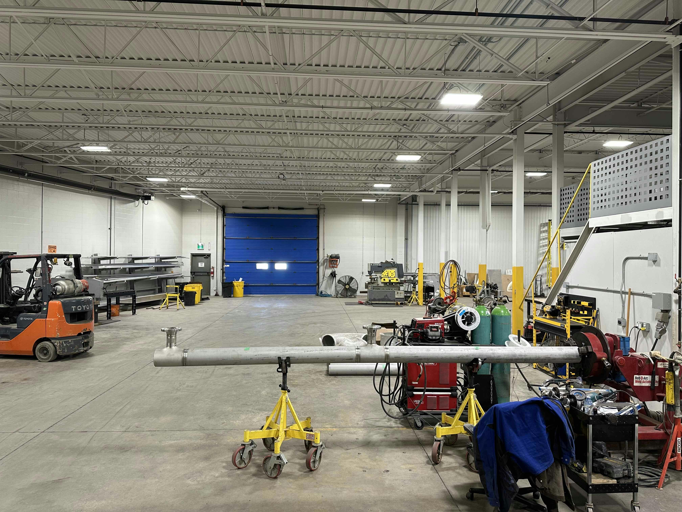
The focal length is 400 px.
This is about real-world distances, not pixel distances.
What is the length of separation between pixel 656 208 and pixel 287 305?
523 inches

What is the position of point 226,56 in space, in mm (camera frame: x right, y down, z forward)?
(-2135, -3711, 7391)

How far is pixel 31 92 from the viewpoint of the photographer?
354 inches

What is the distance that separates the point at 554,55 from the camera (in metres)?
7.45

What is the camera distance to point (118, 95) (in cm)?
890

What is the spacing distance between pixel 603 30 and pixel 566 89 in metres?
2.02

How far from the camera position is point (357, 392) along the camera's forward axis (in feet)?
19.1

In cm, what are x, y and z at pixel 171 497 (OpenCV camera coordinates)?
(-137, 195, 321)

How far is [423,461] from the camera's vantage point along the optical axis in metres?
3.87

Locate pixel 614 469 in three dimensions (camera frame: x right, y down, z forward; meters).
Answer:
(2.08, 1.63, 3.03)

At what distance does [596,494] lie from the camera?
3242mm

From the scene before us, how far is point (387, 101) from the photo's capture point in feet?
31.1

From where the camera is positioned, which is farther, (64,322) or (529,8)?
(64,322)

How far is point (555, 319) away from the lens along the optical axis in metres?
6.83

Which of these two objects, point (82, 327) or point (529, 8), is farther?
point (82, 327)

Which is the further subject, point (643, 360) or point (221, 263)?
point (221, 263)

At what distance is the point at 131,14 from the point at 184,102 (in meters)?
3.23

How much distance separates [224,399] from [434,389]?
9.33ft

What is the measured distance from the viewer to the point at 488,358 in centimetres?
359

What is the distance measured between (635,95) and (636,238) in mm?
6395

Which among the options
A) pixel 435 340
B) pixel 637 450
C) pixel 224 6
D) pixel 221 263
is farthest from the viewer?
pixel 221 263

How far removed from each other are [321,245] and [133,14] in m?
17.1

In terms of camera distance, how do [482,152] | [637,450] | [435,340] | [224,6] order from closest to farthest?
[637,450] → [435,340] → [224,6] → [482,152]
